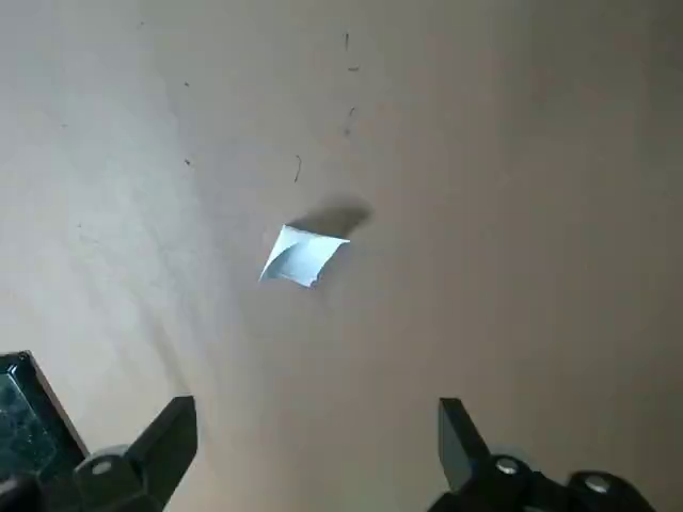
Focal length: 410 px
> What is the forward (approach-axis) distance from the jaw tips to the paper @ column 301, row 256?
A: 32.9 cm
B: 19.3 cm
B
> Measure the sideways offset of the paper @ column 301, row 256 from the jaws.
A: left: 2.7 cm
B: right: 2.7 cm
A
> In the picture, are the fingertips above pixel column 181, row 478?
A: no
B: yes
B
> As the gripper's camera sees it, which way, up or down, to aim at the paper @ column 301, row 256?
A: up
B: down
A
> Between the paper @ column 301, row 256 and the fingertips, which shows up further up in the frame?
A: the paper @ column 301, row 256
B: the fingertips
A
